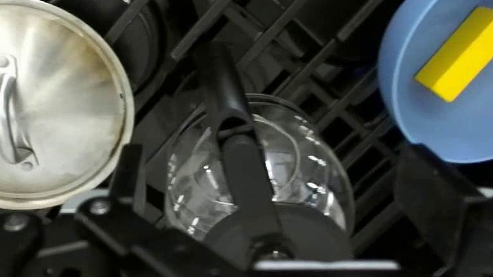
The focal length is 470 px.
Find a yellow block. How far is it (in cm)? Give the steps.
Pixel: (467, 54)
Edges: (450, 37), (484, 68)
Size in pixels = √((484 − 450)² + (68 − 37)²) = 46 px
Real size ≈ 3.8 cm
Distance = focal length × real size / size in pixels = 470 × 3.8 / 46 = 38.8 cm
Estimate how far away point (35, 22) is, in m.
0.363
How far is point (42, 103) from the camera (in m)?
0.385
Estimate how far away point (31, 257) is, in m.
0.100
